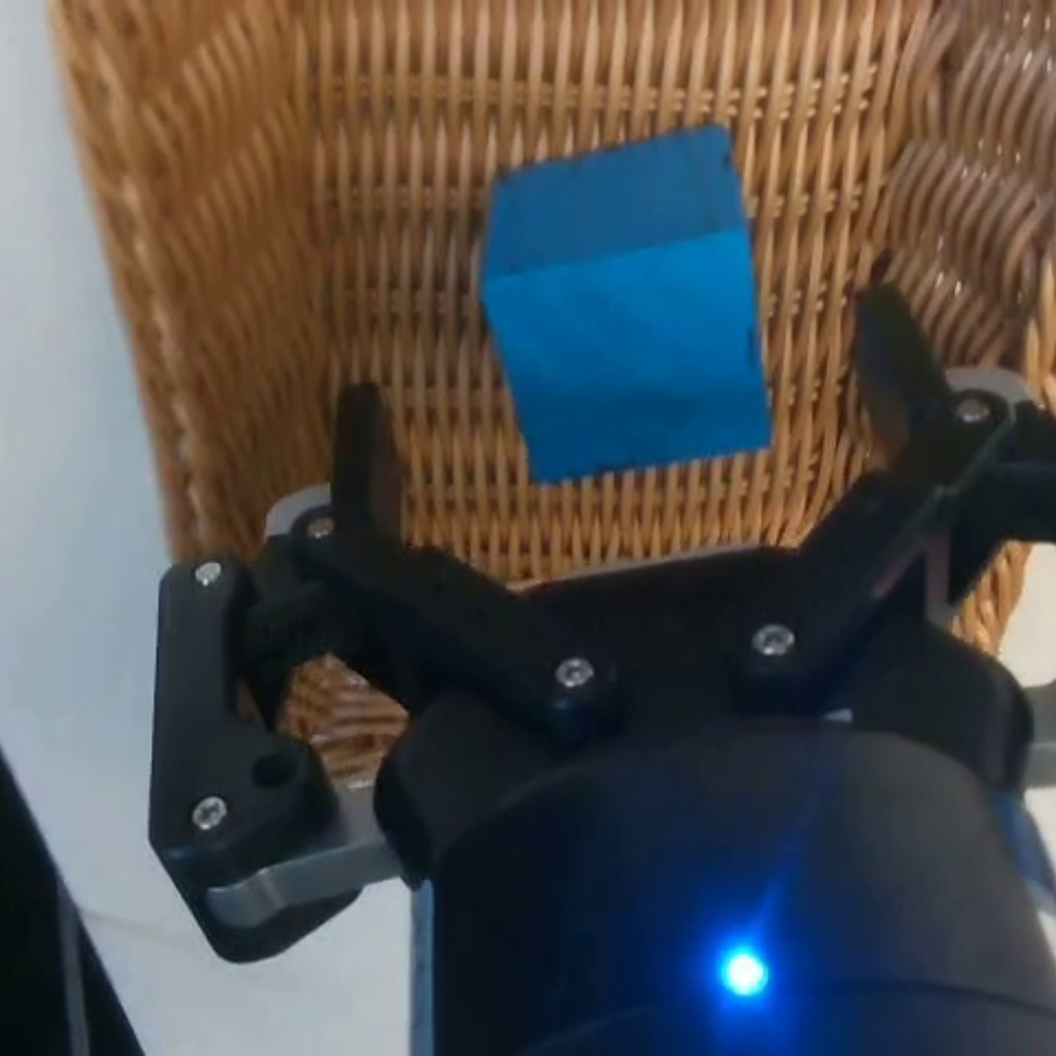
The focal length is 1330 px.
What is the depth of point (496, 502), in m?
0.35
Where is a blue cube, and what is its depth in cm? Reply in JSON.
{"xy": [617, 262], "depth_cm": 24.3}
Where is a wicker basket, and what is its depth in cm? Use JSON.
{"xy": [293, 155], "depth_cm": 28.7}
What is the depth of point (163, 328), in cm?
26.4
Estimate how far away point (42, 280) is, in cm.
33.8
